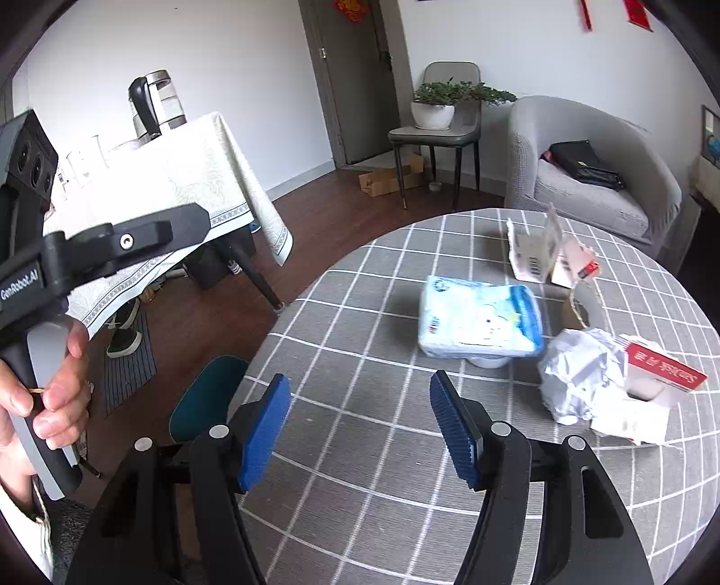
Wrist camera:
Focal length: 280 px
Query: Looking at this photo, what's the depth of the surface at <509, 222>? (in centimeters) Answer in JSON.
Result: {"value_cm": 22.9}
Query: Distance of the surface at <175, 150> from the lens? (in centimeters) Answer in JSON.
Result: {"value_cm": 41.7}
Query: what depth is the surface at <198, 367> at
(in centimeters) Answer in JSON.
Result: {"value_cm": 87.9}
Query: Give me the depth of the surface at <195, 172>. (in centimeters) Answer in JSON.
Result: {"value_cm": 47.3}
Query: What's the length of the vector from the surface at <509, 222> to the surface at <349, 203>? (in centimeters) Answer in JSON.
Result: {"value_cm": 150.8}
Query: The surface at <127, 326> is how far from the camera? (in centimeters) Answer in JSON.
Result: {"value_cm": 111.9}
